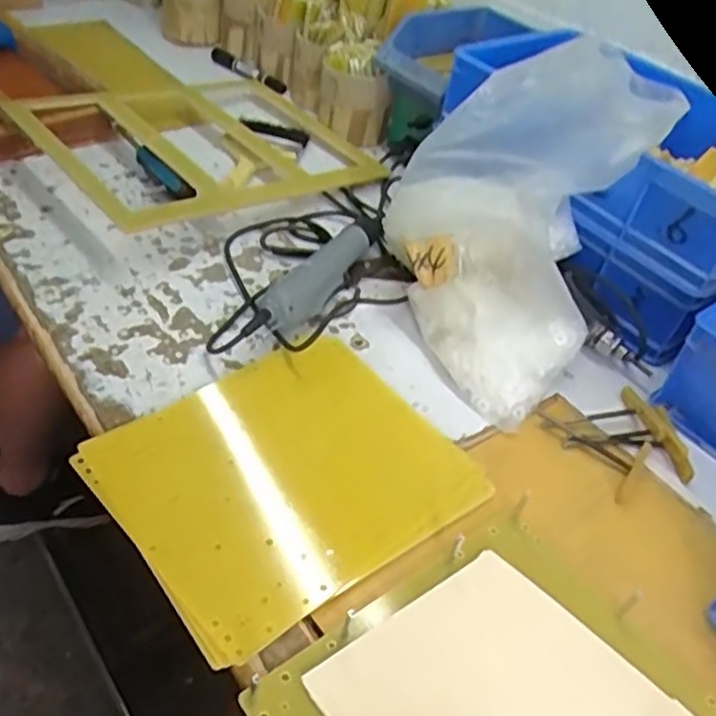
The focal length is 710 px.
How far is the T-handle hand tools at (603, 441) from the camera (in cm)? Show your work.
Edge pixels: (536, 410), (693, 477)
True span across the view ≈ 13.8 cm
Span in the image = sqrt((693 - 536)^2 + (477 - 410)^2) = 171 px
Distance = focal length * true span / span in the image = 710 * 13.8 / 171 = 57.3 cm
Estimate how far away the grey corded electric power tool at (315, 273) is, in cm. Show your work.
Edge pixels: (266, 323), (369, 240)
True span across the view ≈ 12.5 cm
Span in the image = sqrt((369 - 266)^2 + (323 - 240)^2) = 132 px
Distance = focal length * true span / span in the image = 710 * 12.5 / 132 = 67.2 cm
